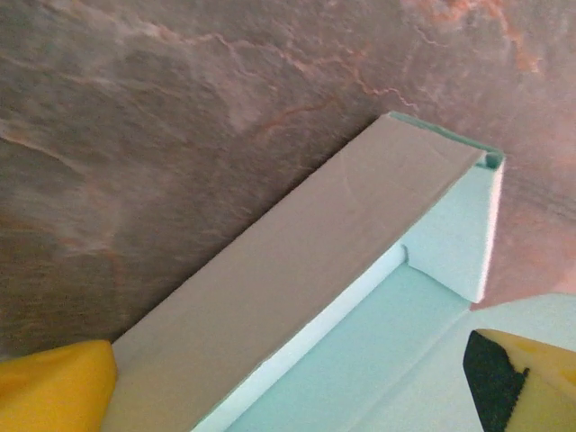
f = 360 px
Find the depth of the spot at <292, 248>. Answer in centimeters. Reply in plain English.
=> The spot at <292, 248> has a depth from the camera of 9.9 cm.
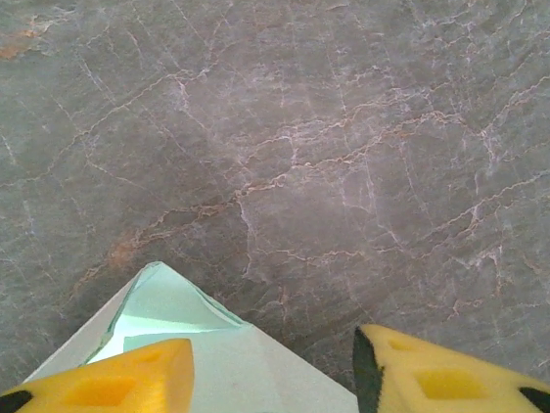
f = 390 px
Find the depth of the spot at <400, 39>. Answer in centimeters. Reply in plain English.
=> The spot at <400, 39> has a depth from the camera of 20.1 cm.
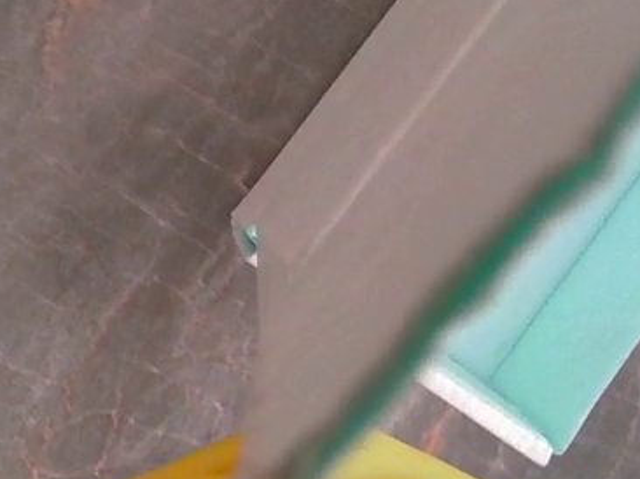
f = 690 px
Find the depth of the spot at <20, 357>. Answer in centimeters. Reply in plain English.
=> The spot at <20, 357> has a depth from the camera of 19.1 cm.
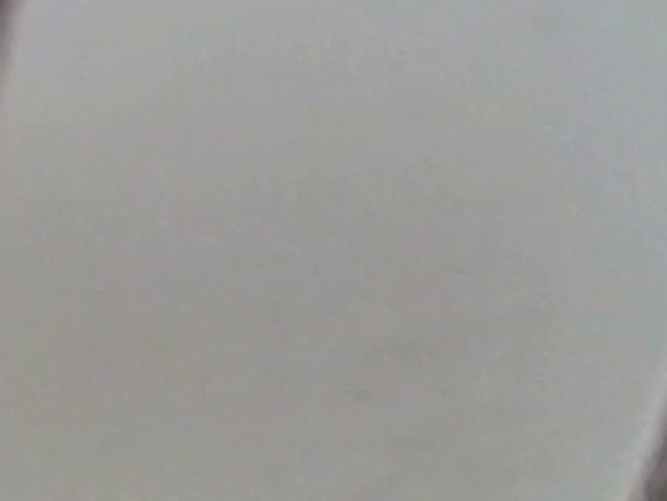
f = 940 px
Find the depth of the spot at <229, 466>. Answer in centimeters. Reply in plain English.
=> The spot at <229, 466> has a depth from the camera of 13.2 cm.
